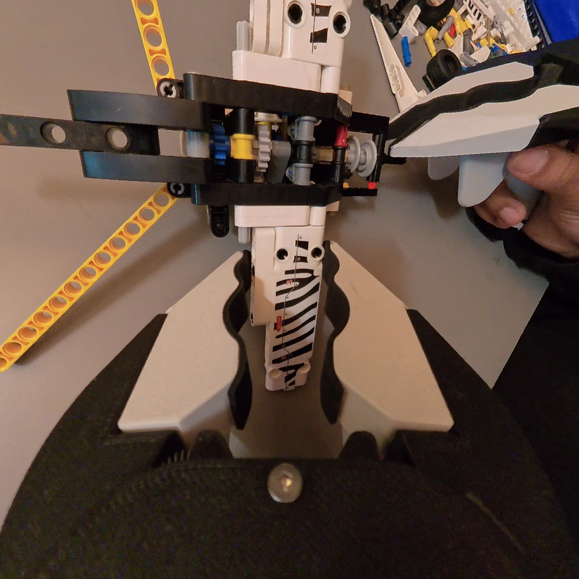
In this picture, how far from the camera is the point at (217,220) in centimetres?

It's about 12.5cm away.

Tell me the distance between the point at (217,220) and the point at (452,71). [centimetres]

roughly 27.0cm

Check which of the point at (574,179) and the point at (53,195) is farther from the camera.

The point at (574,179), it's more distant.

